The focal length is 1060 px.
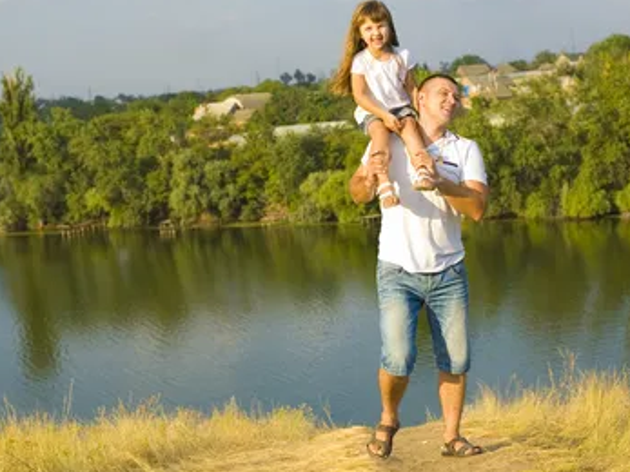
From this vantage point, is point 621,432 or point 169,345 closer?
point 621,432

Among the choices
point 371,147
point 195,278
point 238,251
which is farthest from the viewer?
point 238,251

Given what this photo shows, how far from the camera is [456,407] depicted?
14.7 feet

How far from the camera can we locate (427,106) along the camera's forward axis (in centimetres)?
445

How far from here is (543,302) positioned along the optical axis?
76.0ft

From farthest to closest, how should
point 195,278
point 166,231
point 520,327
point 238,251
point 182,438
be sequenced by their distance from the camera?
point 166,231, point 238,251, point 195,278, point 520,327, point 182,438

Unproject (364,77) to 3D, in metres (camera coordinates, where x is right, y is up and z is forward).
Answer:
(0.21, 0.67, 4.44)

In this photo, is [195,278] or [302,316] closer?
[302,316]

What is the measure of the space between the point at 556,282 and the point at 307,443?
69.4ft

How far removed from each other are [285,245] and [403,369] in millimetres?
35193

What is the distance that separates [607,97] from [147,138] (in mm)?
22997

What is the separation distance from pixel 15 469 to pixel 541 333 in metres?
16.2

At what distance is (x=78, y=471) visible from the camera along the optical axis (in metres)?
5.08

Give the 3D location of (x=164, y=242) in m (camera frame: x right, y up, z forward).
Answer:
(-6.39, -0.27, 45.01)

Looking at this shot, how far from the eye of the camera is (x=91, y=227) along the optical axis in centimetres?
5367

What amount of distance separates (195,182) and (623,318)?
32.6 metres

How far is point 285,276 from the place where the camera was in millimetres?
30563

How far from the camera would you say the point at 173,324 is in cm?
2415

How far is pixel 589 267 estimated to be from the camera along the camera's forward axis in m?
28.3

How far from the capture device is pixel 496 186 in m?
43.8

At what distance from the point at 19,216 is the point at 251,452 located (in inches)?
2002

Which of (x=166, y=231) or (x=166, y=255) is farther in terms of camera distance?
(x=166, y=231)

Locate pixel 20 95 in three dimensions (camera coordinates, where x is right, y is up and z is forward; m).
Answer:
(-16.27, 7.79, 58.72)
